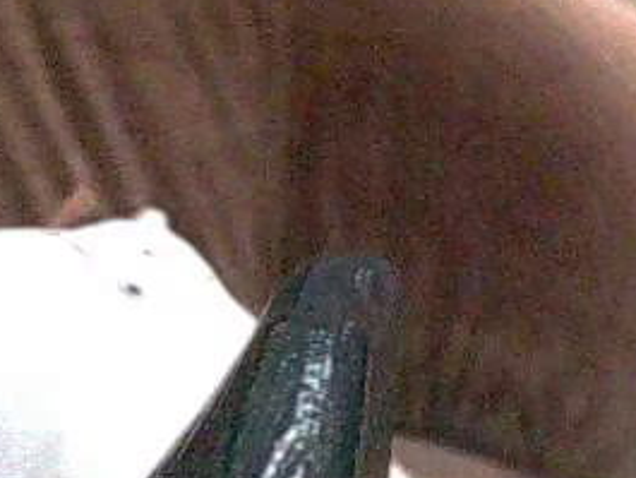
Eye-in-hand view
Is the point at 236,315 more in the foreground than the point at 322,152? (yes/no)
yes
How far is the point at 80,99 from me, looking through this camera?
around 53.8 centimeters
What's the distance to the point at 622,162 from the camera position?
around 45.8 centimeters
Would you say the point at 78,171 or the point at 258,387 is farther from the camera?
the point at 78,171
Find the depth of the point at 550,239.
around 47.7 centimeters
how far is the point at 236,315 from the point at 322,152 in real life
around 13.6 centimeters
